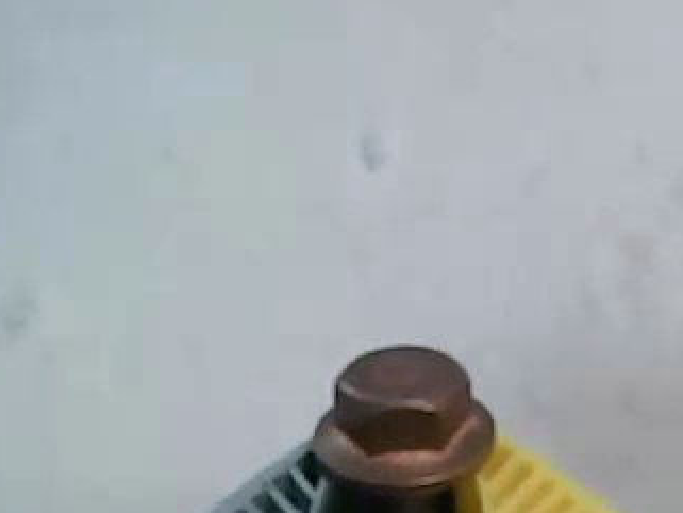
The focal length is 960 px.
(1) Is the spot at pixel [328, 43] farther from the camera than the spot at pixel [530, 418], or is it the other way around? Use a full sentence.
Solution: Of the spot at pixel [328, 43] and the spot at pixel [530, 418], the one farther from the camera is the spot at pixel [328, 43].
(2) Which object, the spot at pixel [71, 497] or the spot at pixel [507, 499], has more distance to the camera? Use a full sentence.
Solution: Ranking the spot at pixel [71, 497] and the spot at pixel [507, 499] by depth, the farther comes out as the spot at pixel [71, 497].
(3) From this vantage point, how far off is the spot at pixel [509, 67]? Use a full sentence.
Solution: The spot at pixel [509, 67] appears at a camera distance of 0.33 meters.
